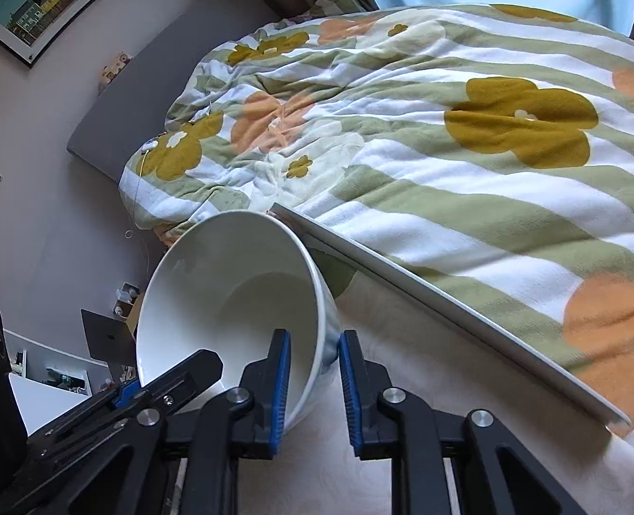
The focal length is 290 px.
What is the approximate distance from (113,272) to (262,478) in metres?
1.173

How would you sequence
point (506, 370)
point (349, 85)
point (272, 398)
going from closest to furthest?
point (272, 398), point (506, 370), point (349, 85)

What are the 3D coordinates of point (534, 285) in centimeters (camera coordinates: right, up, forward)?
(24.3, -2.9, 26.0)

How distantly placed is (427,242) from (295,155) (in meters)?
0.351

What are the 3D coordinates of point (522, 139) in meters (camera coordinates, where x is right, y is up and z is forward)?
(0.303, 0.176, 0.327)

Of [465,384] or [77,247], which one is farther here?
[77,247]

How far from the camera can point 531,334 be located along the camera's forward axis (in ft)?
0.801

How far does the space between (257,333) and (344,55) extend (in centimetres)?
71.8

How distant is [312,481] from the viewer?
141mm

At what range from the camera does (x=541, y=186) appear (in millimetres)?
281

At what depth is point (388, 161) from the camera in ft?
1.430

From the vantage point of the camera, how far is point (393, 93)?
1.627 feet

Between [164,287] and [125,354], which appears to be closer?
[164,287]

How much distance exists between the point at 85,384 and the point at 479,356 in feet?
4.822

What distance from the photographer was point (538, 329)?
241 millimetres

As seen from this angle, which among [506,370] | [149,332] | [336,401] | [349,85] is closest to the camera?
[506,370]

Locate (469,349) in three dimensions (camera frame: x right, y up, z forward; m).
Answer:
(0.076, -0.046, 0.127)

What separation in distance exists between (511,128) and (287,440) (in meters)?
0.484

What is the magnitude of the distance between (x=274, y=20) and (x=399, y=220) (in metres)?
1.235

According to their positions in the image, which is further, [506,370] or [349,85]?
[349,85]

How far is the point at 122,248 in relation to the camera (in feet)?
3.277

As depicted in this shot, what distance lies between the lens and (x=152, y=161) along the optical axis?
2.306ft

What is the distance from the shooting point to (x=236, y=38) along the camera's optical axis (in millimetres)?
913
